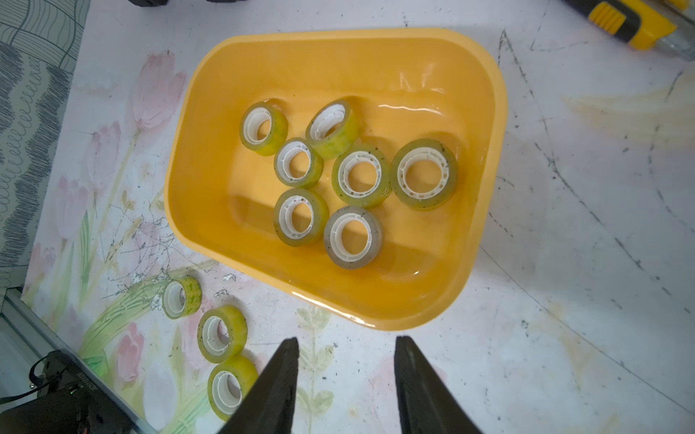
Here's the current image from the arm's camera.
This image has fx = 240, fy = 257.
Prompt: Calculate the tool-frame translation, excluding approach, that aligns the gripper with the yellow utility knife at (619, 18). (Unit: m)
Response: 0.168 m right, 0.121 m up

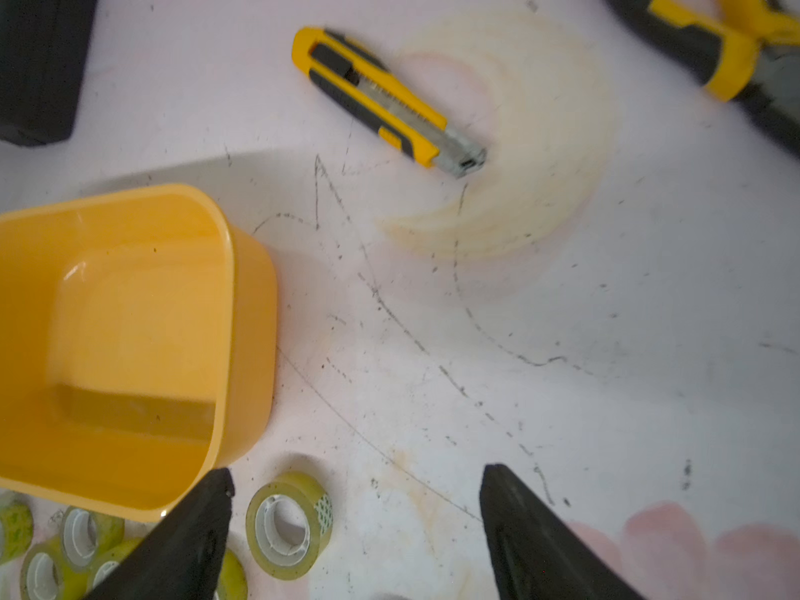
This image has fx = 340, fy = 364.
Prompt: Calculate the tool-frame translation, excluding approach, that aligns the gripper with the yellow utility knife at (346, 71). (Unit: m)
Response: 0.006 m left, 0.110 m up

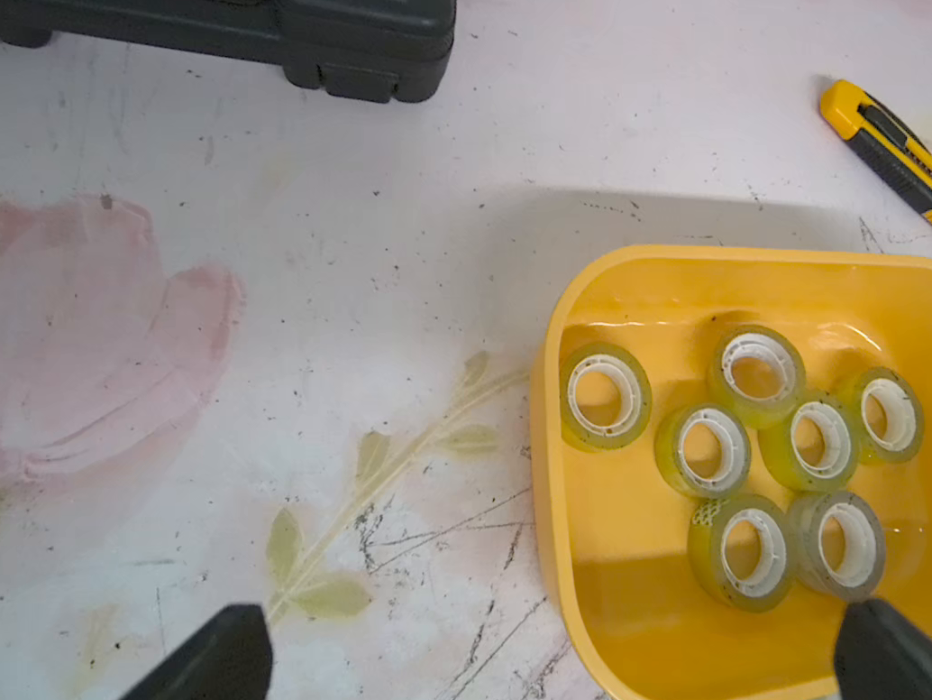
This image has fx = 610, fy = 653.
Prompt: Calculate the tool-frame translation, excluding approach, that aligns the gripper with the yellow utility knife at (874, 133). (Unit: m)
Response: 0.199 m right, 0.001 m up

